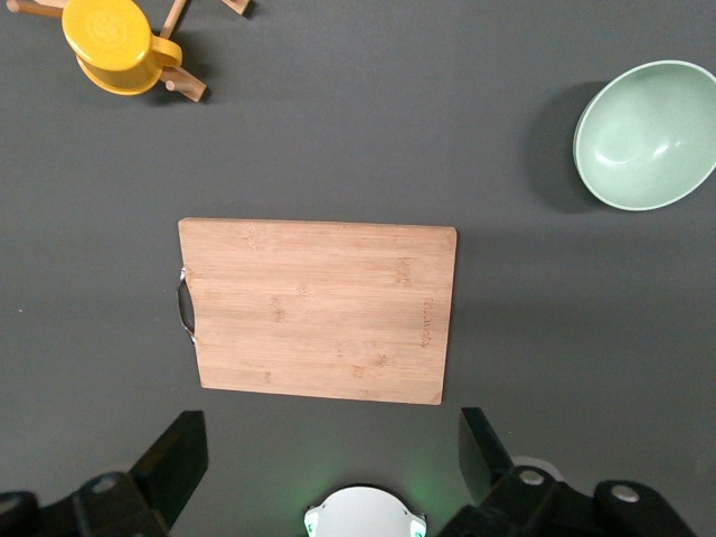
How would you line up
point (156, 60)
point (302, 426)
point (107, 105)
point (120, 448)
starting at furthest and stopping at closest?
point (120, 448) → point (302, 426) → point (107, 105) → point (156, 60)

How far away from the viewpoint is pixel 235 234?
0.517m

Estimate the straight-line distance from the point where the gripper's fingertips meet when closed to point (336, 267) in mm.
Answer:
361

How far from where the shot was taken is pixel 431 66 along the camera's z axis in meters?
0.447

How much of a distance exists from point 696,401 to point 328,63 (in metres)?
0.607

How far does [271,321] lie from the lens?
0.553 metres

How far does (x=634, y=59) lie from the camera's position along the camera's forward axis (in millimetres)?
428

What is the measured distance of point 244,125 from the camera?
19.11 inches

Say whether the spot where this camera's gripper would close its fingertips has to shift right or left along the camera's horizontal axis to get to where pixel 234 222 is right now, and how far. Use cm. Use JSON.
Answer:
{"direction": "left", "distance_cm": 14.0}

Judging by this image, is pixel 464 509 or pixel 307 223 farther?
pixel 307 223

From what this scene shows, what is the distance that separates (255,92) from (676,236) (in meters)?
0.494

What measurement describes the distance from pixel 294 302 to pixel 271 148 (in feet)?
0.610

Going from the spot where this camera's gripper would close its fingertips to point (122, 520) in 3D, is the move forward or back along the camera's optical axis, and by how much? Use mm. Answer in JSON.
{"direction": "back", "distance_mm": 78}

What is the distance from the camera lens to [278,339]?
1.841 ft

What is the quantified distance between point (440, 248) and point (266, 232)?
0.203 metres

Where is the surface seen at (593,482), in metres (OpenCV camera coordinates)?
(0.327, 0.295, 0.605)

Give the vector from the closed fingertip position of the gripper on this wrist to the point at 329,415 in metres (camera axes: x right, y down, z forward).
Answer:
(-0.034, 0.138, 0.444)

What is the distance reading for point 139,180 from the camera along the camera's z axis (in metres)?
0.519

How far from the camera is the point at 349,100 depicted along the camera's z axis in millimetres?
466

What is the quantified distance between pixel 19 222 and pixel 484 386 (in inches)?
25.14

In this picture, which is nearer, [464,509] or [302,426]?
[464,509]

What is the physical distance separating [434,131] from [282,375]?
362mm

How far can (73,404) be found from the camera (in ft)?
2.119

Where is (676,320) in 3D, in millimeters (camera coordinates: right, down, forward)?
(376, 56, 513)

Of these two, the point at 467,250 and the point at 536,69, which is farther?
the point at 467,250

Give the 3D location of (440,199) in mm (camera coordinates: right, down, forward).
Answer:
(89, -84, 492)

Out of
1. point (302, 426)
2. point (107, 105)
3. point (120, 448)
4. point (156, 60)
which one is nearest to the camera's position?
point (156, 60)
